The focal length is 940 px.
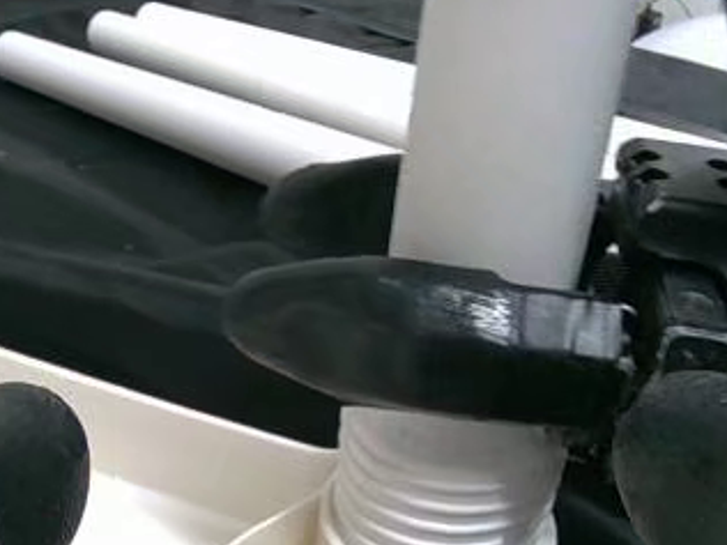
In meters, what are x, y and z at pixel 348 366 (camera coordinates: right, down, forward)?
(-0.003, 0.016, 0.156)

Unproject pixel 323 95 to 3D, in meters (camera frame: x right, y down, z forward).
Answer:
(-0.019, -0.080, 0.437)

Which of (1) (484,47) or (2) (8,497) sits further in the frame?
(1) (484,47)

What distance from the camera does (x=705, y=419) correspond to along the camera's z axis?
8.8 cm

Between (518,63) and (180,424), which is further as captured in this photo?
(180,424)

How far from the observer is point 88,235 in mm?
370

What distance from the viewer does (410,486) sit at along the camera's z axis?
19.1cm

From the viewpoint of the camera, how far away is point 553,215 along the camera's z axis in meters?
0.160

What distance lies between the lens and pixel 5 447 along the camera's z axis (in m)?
0.080

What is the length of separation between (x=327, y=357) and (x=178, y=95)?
269 millimetres

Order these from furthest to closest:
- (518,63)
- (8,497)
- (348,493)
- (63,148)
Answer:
1. (63,148)
2. (348,493)
3. (518,63)
4. (8,497)

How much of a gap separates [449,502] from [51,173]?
0.885 feet

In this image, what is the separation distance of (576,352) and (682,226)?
3.0 cm

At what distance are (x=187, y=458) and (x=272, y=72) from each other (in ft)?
0.857

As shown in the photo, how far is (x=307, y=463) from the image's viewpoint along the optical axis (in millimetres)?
227

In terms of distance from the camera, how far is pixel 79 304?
30.4cm

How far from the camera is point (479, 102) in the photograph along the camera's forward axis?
15.3cm

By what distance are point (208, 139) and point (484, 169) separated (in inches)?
9.75

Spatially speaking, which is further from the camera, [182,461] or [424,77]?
[182,461]

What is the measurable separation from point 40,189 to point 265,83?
121 millimetres

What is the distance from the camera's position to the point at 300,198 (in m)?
0.228

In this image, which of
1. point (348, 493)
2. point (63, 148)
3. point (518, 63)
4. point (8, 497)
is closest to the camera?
point (8, 497)

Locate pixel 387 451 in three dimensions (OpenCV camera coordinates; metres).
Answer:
(0.005, 0.037, 0.191)
